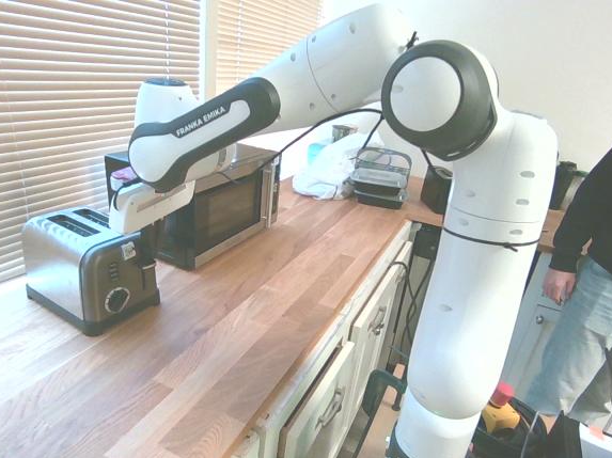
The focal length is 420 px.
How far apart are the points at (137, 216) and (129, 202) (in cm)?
3.9
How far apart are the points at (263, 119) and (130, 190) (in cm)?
31.0
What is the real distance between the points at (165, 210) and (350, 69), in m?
0.471
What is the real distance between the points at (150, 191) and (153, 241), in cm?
12.8
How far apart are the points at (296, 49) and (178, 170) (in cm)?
22.5
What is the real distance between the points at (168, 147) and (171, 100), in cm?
13.1
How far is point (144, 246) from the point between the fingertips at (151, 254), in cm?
2.8
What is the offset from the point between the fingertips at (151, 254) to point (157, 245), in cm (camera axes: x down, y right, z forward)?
-1.9, 1.8, -1.4
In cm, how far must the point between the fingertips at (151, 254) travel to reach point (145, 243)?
3.5
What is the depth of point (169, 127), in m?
0.573
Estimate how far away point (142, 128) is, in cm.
59.4
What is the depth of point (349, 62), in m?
0.483
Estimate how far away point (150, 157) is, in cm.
58.8
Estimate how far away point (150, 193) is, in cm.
74.3
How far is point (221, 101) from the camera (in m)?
0.535
